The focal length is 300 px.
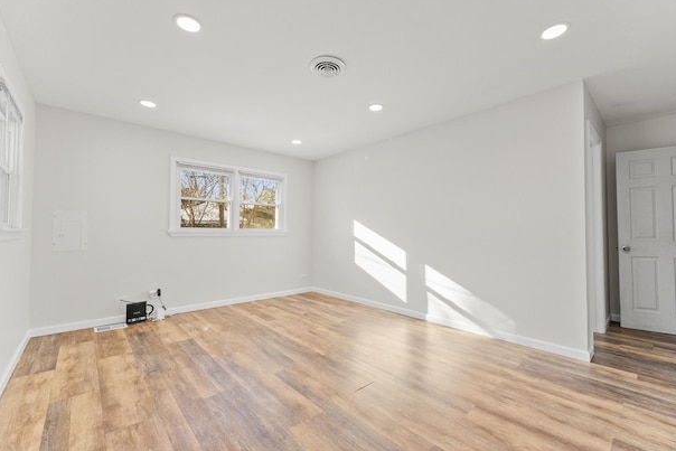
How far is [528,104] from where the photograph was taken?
3.01 m

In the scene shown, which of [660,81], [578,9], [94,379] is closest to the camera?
[578,9]

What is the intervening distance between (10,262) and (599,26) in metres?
4.75

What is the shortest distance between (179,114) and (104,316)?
2.62 metres

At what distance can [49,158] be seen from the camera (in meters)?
3.34

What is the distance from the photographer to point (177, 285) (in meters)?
4.16

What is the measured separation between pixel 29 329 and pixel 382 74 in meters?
4.46

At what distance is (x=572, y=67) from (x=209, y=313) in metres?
4.83

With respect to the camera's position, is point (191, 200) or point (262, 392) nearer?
point (262, 392)

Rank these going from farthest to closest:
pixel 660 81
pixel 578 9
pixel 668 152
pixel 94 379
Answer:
1. pixel 668 152
2. pixel 660 81
3. pixel 94 379
4. pixel 578 9

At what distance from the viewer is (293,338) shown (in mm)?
3187

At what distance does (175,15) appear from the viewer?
1.92m

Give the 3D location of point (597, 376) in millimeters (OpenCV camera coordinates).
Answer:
(2073, 1209, 2362)

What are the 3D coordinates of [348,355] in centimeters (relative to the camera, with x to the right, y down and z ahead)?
(10, 122, 277)

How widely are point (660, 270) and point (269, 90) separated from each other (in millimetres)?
4755

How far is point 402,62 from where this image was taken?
7.96ft

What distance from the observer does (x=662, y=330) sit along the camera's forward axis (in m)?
3.34

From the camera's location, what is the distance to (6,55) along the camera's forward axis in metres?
2.13

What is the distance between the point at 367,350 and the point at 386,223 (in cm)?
203

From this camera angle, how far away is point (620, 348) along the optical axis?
2.92 m

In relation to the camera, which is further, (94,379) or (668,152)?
(668,152)

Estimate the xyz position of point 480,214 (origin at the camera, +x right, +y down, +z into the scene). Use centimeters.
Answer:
(163, -13, 338)

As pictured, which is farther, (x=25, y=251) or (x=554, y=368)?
(x=25, y=251)
